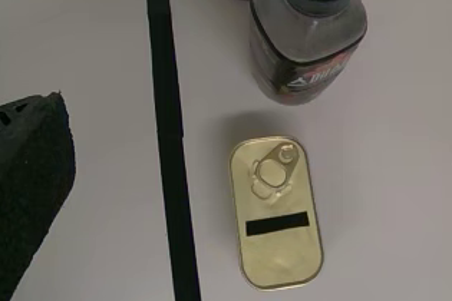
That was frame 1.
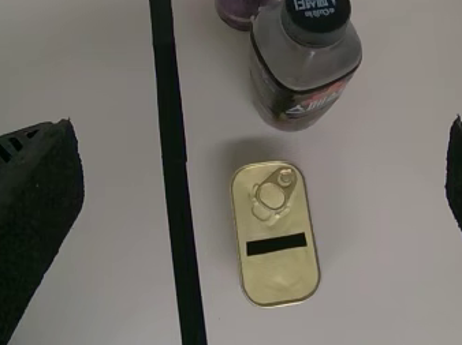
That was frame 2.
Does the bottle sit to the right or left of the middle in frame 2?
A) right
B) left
A) right

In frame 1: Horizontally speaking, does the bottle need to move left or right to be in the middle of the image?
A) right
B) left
B) left

